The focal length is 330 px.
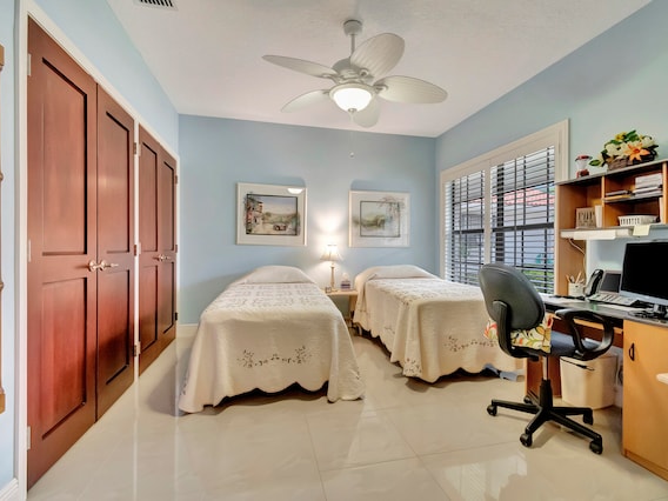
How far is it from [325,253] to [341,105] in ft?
7.73

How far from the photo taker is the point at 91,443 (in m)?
1.96

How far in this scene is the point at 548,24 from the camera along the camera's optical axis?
7.89ft

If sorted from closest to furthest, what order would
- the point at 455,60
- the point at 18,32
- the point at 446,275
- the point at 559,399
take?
the point at 18,32 < the point at 559,399 < the point at 455,60 < the point at 446,275

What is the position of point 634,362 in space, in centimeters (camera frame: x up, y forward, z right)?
(-59, 167, 158)

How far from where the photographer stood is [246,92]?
11.9 feet

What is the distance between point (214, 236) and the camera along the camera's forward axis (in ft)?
14.5

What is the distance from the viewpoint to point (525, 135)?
10.8 ft

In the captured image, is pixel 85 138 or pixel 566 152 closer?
pixel 85 138

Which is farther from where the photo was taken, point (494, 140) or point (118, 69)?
point (494, 140)

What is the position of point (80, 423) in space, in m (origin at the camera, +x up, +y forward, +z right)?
(-1.01, 2.00, -1.47)

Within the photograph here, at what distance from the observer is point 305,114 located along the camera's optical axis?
4.23 m

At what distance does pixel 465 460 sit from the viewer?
1738mm

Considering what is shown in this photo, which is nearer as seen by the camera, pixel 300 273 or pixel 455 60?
pixel 455 60

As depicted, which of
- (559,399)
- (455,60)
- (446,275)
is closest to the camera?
(559,399)

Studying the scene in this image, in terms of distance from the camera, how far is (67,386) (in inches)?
74.9

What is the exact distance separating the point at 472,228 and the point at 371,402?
2793 millimetres

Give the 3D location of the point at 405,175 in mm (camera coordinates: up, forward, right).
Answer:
(1121, 4953, 1080)

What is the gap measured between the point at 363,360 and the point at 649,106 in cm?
301

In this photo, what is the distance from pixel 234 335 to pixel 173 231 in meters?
2.22

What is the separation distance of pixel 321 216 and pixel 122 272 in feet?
8.57

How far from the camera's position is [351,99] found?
7.77 feet

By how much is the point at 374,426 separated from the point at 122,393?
190 cm
